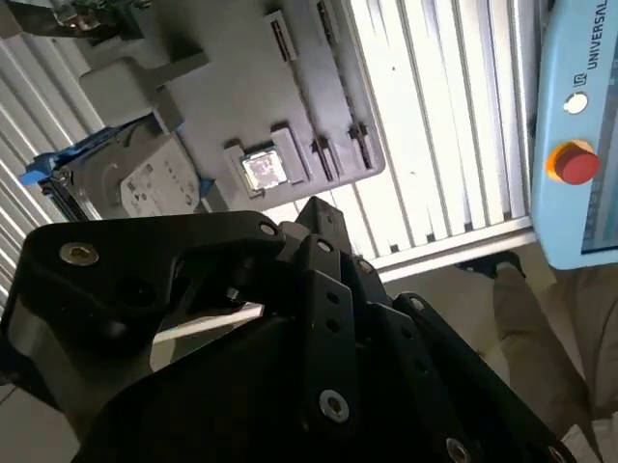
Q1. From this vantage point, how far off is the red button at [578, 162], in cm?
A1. 30.5 cm

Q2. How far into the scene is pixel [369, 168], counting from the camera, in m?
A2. 0.337 m

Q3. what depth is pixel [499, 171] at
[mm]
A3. 368 mm

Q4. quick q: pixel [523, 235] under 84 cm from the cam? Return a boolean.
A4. True

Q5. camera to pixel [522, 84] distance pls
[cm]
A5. 32.4 cm

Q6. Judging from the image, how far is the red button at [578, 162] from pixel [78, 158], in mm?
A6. 365 mm

